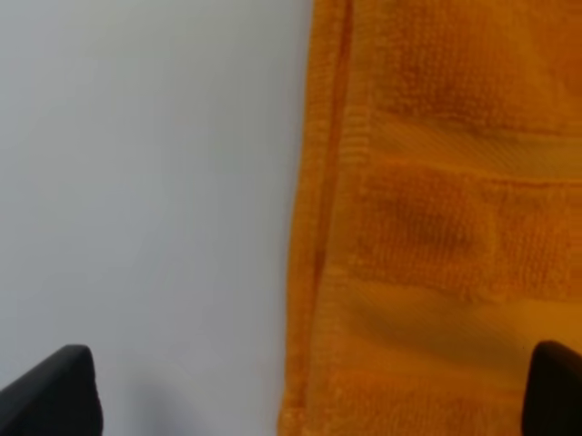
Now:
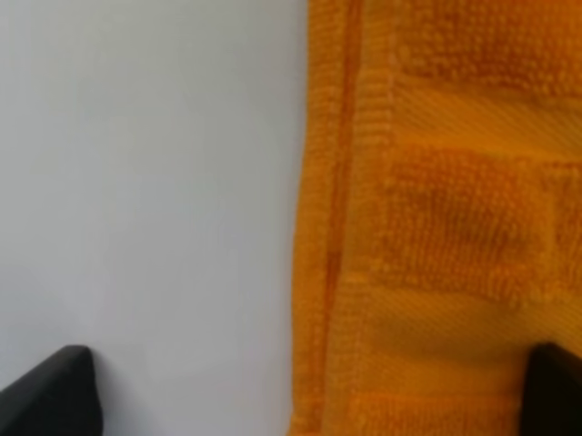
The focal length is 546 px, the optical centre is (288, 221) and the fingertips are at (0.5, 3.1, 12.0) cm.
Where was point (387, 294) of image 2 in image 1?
[361, 285]
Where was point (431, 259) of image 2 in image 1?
[396, 256]
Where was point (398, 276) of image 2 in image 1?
[370, 270]
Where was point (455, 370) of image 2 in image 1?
[417, 353]
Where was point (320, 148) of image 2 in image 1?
[312, 168]
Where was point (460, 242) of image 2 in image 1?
[419, 242]
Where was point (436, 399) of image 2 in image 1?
[402, 378]
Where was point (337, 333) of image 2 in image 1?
[320, 317]
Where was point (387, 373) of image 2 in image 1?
[361, 353]
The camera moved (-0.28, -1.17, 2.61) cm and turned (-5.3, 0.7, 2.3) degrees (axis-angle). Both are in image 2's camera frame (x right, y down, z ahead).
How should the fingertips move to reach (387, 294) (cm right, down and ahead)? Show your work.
Match in image 1: (361, 285)
Lens distortion: small
Without the rotation = (361, 285) rotated by (5.3, -0.7, -2.3) degrees = (355, 231)
Disparity in y = 231 − 294 = -63 px
Pixels from centre = 231 − 221 = 10 px
Depth = (focal length × move down − pixels from centre × move ahead) / disparity = (546 × (-1.17) − 10 × 2.61) / (-63) = (-638.82 − 26.1) / (-63) = -664.92 / (-63) = 10.6 cm
Right of the camera = (x − centre x) × depth / focal length = (387 − 288) × 10.6 / 546 = 1.9 cm
Down from the camera = (y − centre y) × depth / focal length = (294 − 221) × 10.6 / 546 = 1.4 cm
Offset = (right, down, depth) − fingertips = (1.9, 1.4, 10.6) − (0.5, 3.1, 12.0) = (1.4, -1.7, -1.4) cm
Between the fingers? no
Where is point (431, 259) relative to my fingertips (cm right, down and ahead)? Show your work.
Match in image 1: (396, 256)
Lens distortion: small
Without the rotation = (396, 256) rotated by (5.3, -0.7, -2.3) degrees = (389, 201)
Disparity in y = 201 − 259 = -58 px
Pixels from centre = 201 − 221 = -20 px
Depth = (focal length × move down − pixels from centre × move ahead) / disparity = (546 × (-1.17) − (-20) × 2.61) / (-58) = (-638.82 − (-52.2)) / (-58) = -586.62 / (-58) = 10.1 cm
Right of the camera = (x − centre x) × depth / focal length = (431 − 288) × 10.1 / 546 = 2.6 cm
Down from the camera = (y − centre y) × depth / focal length = (259 − 221) × 10.1 / 546 = 0.7 cm
Offset = (right, down, depth) − fingertips = (2.6, 0.7, 10.1) − (0.5, 3.1, 12.0) = (2.1, -2.4, -1.9) cm
Between the fingers? no
